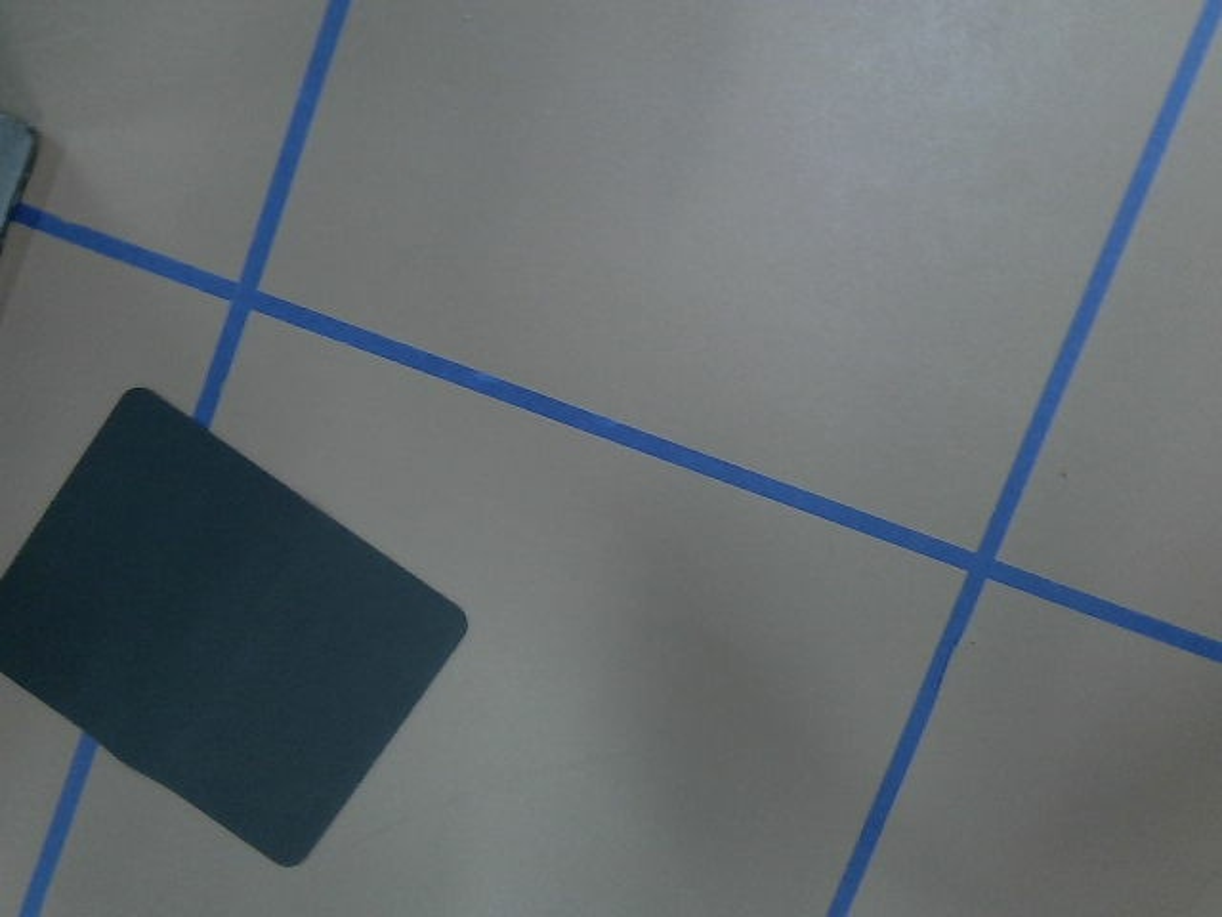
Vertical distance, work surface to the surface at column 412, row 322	0.000 meters
